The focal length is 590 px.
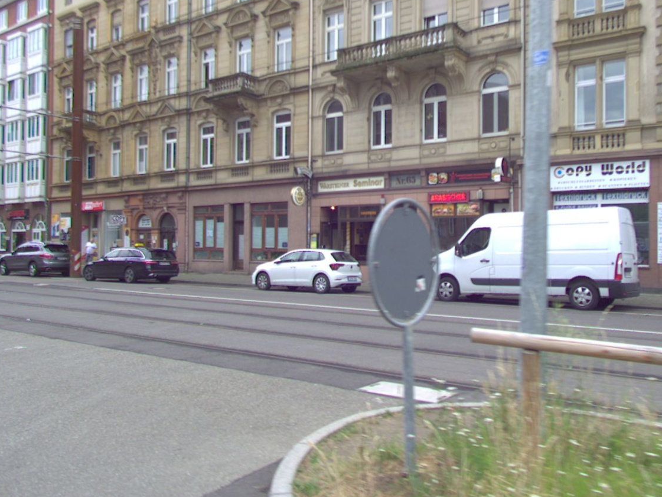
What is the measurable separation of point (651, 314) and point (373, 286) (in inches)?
414

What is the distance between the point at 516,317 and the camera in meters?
11.8

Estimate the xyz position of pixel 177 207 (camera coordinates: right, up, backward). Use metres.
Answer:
(-7.85, 2.04, -30.70)

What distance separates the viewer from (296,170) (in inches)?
1027

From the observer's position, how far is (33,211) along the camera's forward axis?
40.1m

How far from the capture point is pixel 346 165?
79.7 ft

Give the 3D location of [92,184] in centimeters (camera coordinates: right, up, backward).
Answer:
(-1414, 375, -3584)

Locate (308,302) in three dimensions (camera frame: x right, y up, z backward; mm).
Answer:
(-548, -1342, -15076)

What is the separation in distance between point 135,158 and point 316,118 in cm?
1296

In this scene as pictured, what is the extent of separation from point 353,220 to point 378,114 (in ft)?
14.2

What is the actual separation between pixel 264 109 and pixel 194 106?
4723 mm

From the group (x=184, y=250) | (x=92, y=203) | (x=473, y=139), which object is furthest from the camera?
(x=92, y=203)

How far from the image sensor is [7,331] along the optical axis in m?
9.81

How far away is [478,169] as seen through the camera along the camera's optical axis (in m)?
20.8

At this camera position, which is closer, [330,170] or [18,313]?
[18,313]

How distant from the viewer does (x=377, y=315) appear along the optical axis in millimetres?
11973

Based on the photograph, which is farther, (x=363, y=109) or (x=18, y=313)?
(x=363, y=109)

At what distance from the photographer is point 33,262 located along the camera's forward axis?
30.1 meters

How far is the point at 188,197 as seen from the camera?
99.8ft

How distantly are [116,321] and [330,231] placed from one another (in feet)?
49.6

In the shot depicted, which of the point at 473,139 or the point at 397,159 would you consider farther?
the point at 397,159

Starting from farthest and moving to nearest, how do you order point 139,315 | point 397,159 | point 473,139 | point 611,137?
point 397,159, point 473,139, point 611,137, point 139,315

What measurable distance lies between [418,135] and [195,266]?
13818 millimetres
